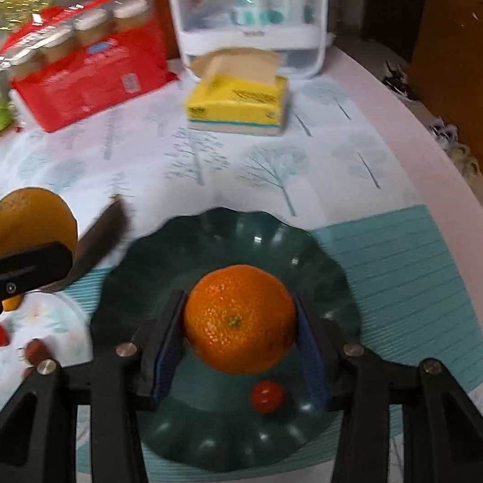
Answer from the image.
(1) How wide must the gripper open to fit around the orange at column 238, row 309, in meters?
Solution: It's about 0.04 meters across.
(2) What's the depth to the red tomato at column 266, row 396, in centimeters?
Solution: Maybe 18 centimeters.
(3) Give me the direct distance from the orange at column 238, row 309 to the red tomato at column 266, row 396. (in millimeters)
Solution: It's about 133 millimeters.
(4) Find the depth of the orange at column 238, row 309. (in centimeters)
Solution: It's 10 centimeters away.
